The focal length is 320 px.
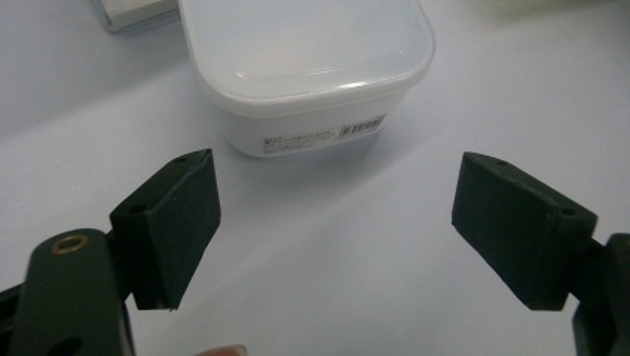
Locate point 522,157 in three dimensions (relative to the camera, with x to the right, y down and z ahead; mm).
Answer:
(135, -13, 209)

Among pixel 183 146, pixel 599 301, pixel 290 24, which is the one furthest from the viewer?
pixel 183 146

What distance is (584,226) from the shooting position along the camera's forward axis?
0.07m

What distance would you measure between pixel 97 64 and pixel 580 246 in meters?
0.25

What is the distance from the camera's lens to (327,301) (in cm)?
16.3

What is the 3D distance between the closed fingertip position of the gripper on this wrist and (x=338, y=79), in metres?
0.05

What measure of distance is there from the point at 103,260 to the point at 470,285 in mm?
173

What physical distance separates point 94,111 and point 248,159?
0.314 ft

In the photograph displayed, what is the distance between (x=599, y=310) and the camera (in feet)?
0.22

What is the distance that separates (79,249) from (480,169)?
0.335 ft

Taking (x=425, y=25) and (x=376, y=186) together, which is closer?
(x=425, y=25)

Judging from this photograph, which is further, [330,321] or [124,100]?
[124,100]

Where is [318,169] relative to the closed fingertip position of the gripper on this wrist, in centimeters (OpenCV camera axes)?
(-0.3, 0.0, 8.2)

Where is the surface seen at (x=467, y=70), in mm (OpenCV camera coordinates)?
(110, -78, 232)

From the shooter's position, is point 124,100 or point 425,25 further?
point 124,100

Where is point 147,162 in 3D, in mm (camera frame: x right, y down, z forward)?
(-94, -9, 180)

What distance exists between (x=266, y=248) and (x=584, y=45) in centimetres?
29.3

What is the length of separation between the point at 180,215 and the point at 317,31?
105mm

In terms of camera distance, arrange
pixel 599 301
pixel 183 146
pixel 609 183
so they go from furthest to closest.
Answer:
1. pixel 609 183
2. pixel 183 146
3. pixel 599 301

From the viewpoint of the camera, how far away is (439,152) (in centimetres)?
20.3

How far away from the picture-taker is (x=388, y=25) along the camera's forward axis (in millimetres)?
150

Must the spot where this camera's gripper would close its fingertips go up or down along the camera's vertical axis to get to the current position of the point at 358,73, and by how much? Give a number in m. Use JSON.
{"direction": "up", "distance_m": 0.041}

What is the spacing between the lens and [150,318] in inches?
5.94

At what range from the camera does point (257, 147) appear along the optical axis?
0.17 m

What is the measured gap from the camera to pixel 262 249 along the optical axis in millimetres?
169

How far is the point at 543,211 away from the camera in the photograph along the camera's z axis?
75 millimetres

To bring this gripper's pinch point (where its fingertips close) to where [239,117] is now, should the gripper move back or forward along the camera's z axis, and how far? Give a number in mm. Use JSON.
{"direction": "forward", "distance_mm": 34}
